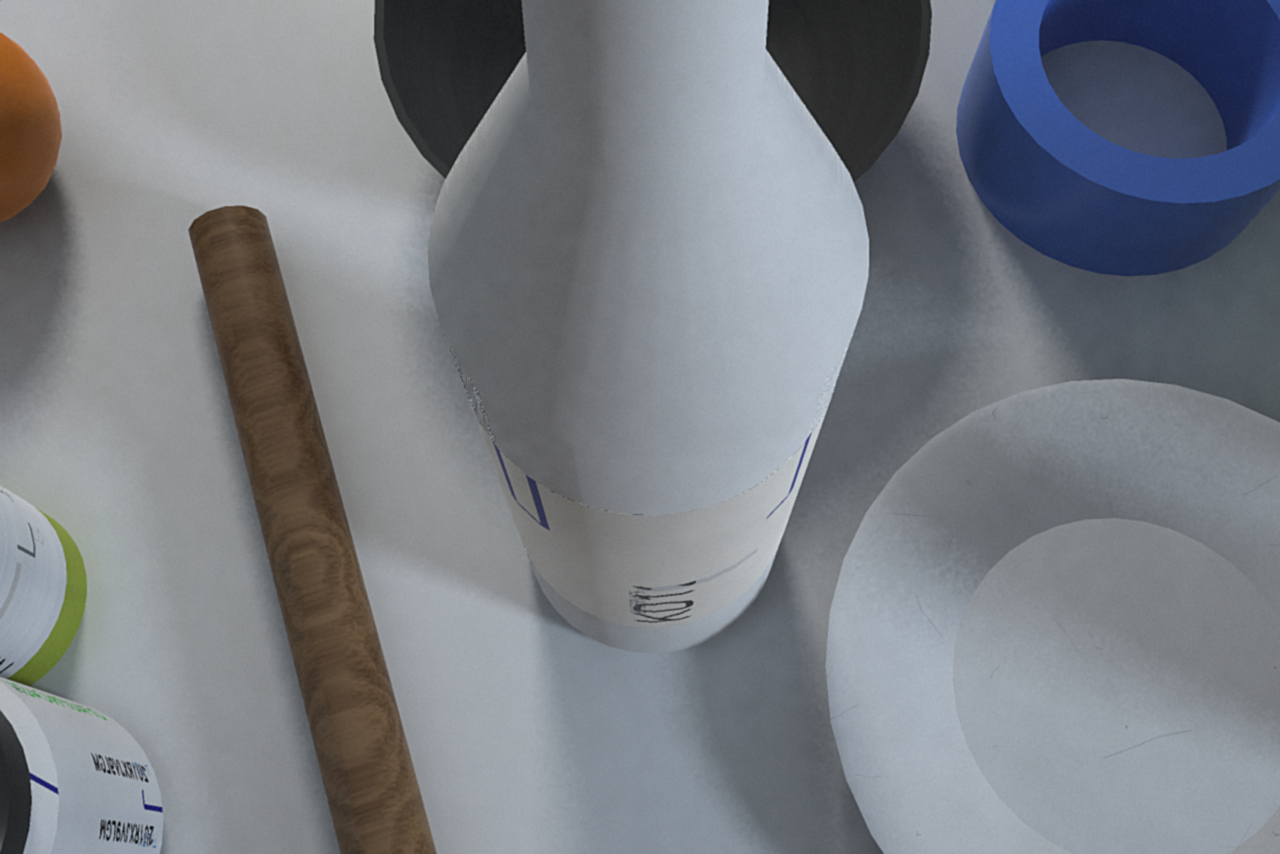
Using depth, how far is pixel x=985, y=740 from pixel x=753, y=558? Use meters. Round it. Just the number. 0.11
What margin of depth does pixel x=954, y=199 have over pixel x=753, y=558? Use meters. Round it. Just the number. 0.12
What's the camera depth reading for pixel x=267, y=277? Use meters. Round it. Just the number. 0.41
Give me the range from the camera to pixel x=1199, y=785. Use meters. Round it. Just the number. 0.37
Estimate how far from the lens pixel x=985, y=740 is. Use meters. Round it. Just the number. 0.38
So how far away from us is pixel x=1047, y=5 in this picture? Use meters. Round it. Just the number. 0.41
